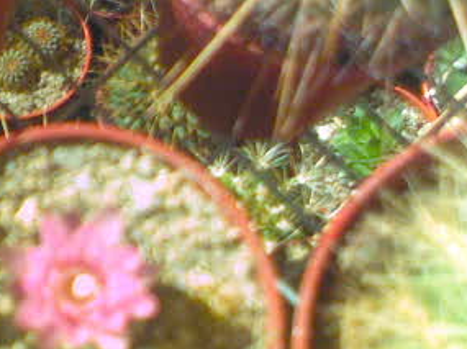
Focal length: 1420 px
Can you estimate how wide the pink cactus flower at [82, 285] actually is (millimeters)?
Just about 26 mm.
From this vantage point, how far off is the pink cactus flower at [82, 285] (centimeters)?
It's 24.5 cm away.
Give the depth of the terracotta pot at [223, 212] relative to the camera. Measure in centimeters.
Somewhere near 26.6 cm.
